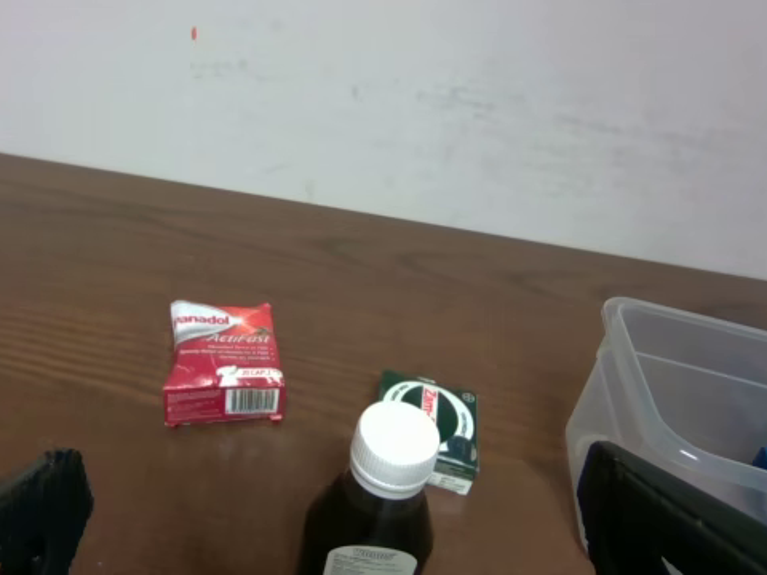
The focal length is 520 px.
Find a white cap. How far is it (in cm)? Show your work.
Pixel: (393, 449)
Endpoints: (382, 497), (405, 404)
Size in pixels = sqrt((405 - 382)^2 + (497 - 404)^2) = 96 px
Actual size ≈ 3.3 cm
Distance = focal length * actual size / size in pixels = 520 * 3.3 / 96 = 17.9 cm
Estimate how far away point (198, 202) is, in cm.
58.4
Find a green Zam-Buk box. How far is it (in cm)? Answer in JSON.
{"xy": [448, 404], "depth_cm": 31.7}
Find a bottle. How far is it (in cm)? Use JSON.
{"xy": [369, 521], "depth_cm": 18.5}
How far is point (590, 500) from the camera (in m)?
0.092
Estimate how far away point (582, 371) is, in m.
0.413
